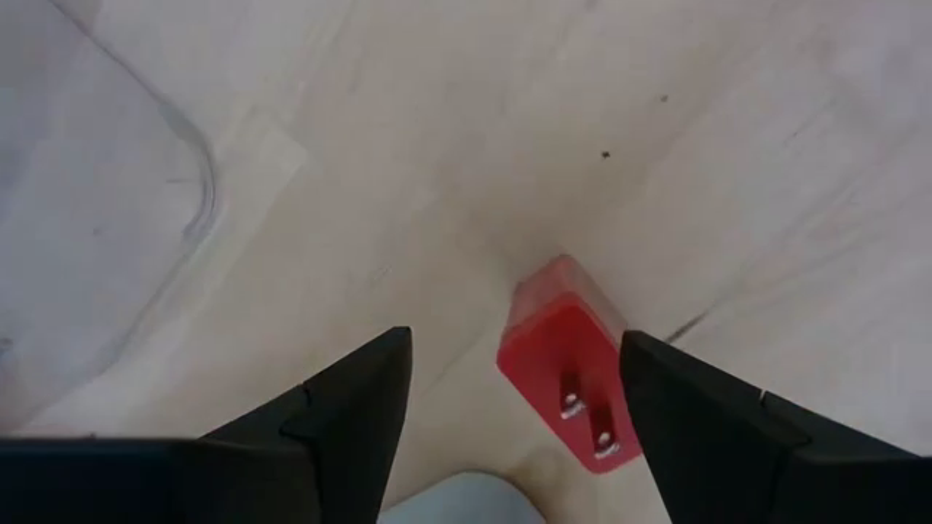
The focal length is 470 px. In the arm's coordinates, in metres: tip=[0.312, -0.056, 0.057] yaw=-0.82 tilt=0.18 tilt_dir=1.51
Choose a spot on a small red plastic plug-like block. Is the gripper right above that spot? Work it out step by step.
Small red plastic plug-like block: pixel (561, 339)
Spot straight below the gripper: (517, 316)
Offset right in the image ≈ 0.012 m
Offset up in the image ≈ -0.005 m
Image right, in the arm's axes = (cos(yaw), sin(yaw)) = (cos(-0.82), sin(-0.82)) = (0.682, -0.731)
Image up, in the arm's axes = (-sin(yaw), cos(yaw)) = (0.731, 0.682)
Move = offset right * image right + offset up * image up = 0.012 * (0.682, -0.731) + (-0.005) * (0.731, 0.682) = (0.005, -0.012) m
Goal = tip + move = (0.312, -0.056) + (0.005, -0.012) = (0.317, -0.068) m
Length of the move = sqrt(0.005^2 + (-0.012)^2) = 0.013 m
Lined up (within 0.02 m)? 0.013 < 0.02, so yes
